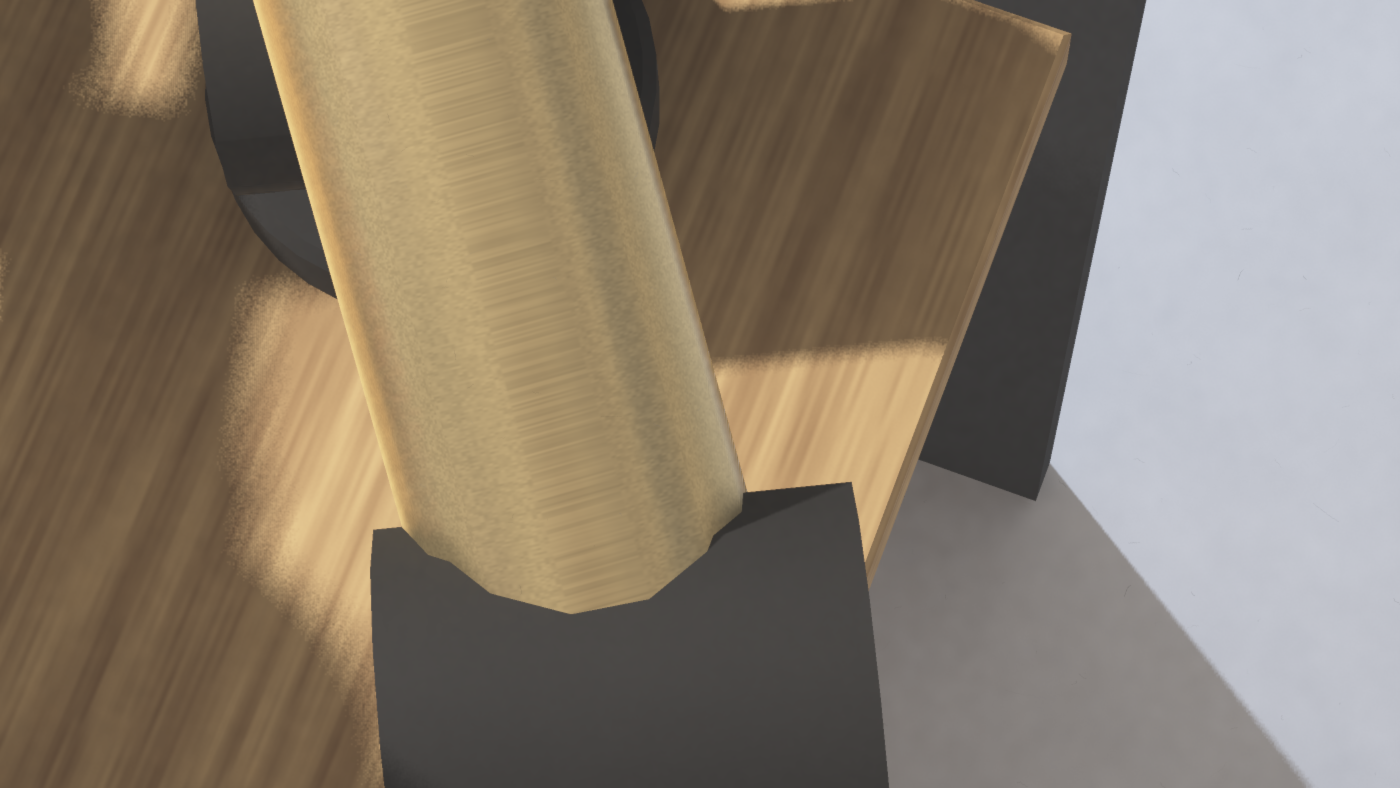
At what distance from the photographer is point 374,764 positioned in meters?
1.232

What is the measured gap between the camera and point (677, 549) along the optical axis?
0.948 m

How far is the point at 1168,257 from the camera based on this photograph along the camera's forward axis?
2.037 m

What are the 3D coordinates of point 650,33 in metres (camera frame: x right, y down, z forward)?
(-0.015, -0.107, 1.259)

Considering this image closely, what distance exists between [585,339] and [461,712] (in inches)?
3.41

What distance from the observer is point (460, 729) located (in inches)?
36.76

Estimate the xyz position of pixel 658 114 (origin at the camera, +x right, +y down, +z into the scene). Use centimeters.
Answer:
(-1.2, -8.4, 127.3)

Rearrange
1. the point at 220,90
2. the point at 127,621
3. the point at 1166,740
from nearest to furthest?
the point at 220,90, the point at 127,621, the point at 1166,740

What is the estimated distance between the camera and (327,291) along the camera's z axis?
126.5 centimetres

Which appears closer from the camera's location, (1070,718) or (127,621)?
(127,621)

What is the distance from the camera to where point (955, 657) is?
1.985 m

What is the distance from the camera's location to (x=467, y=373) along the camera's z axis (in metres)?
0.941

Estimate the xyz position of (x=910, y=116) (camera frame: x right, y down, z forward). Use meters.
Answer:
(0.064, -0.084, 1.284)

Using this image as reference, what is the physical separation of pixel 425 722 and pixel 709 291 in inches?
14.02

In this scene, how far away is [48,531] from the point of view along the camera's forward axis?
4.113 feet

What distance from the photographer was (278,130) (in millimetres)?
1160

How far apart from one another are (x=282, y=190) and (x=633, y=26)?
0.124 metres

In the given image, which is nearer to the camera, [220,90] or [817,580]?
[817,580]

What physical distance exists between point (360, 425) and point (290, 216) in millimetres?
67

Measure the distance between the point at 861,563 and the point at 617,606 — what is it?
0.055 m

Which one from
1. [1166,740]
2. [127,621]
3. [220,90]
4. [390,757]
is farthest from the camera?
[1166,740]

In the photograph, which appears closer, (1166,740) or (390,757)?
(390,757)
